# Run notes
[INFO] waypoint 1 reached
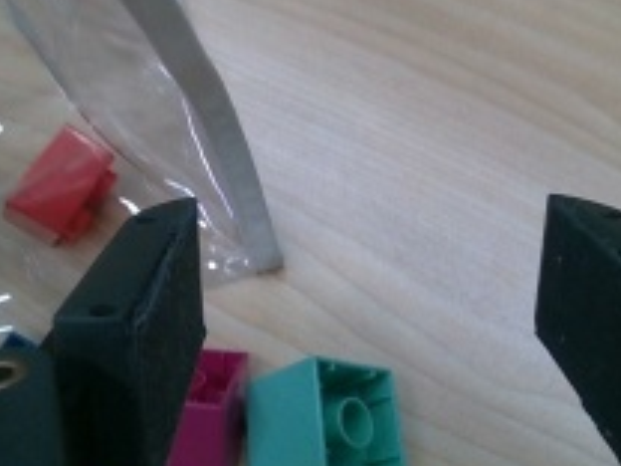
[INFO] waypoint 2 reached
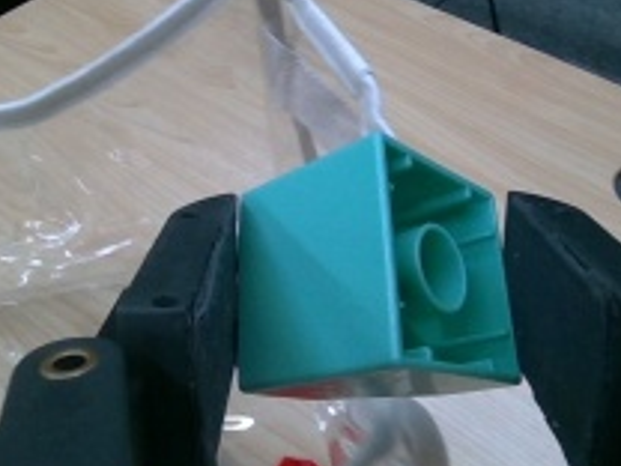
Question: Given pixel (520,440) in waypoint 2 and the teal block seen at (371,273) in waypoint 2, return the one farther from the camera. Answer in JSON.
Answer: {"value": "pixel (520,440) in waypoint 2"}

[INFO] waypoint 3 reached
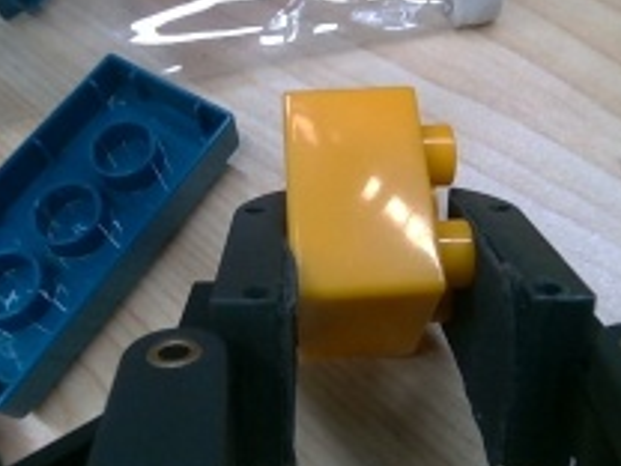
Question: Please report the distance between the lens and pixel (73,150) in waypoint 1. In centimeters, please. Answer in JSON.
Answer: {"value_cm": 20.2}

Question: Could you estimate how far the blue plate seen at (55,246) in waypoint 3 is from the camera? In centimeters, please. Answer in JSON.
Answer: {"value_cm": 11.5}

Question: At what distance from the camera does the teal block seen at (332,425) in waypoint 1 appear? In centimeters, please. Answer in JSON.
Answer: {"value_cm": 16.9}

